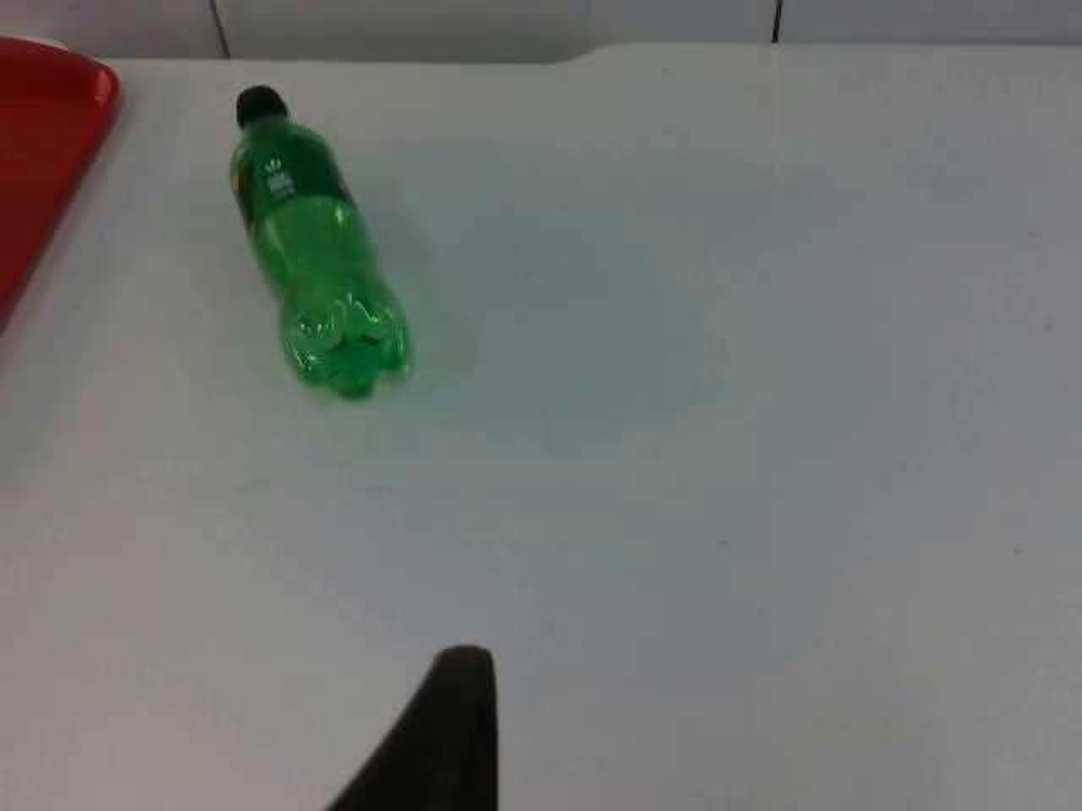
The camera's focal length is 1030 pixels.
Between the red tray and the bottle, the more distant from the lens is the red tray.
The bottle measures 5.7 centimeters across.
